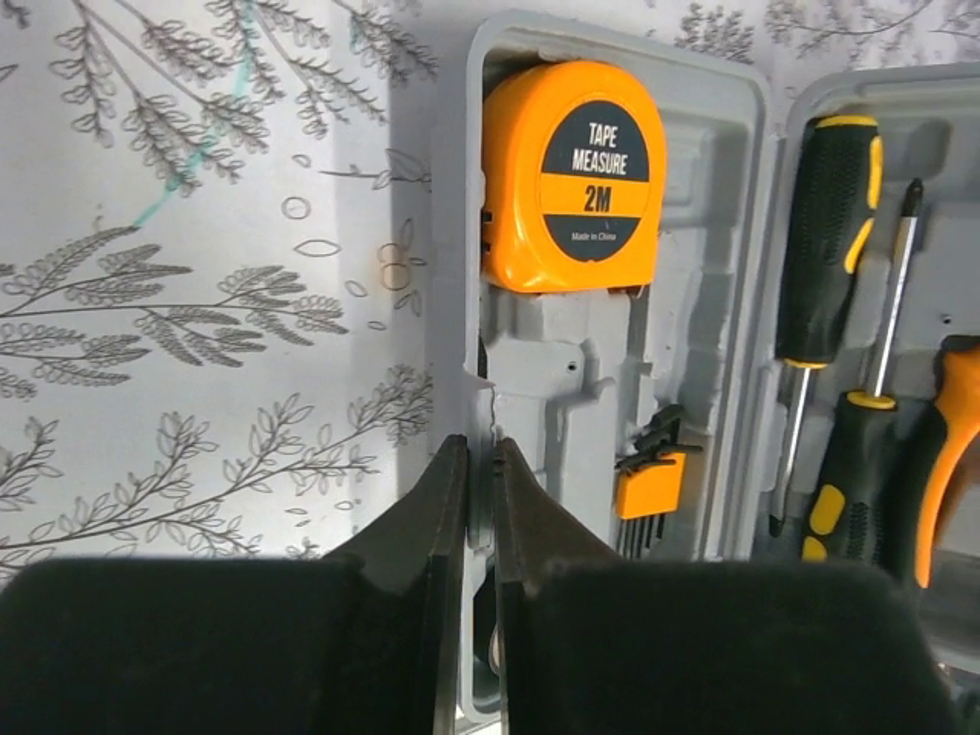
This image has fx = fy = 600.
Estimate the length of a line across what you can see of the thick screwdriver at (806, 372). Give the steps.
True size ~ 15.5 cm
Edges: (780, 533), (849, 116)
Apparent size = sqrt((849 - 780)**2 + (533 - 116)**2) = 423 px
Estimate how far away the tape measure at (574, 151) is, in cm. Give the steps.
True size ~ 5.5 cm
Edges: (574, 62), (574, 290)
Apparent size = 290 - 62 = 228 px
Depth = focal length * true size / apparent size = 600 * 5.5 / 228 = 14.5 cm
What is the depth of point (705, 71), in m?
0.176
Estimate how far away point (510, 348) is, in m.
0.175
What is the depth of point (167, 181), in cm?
13.4
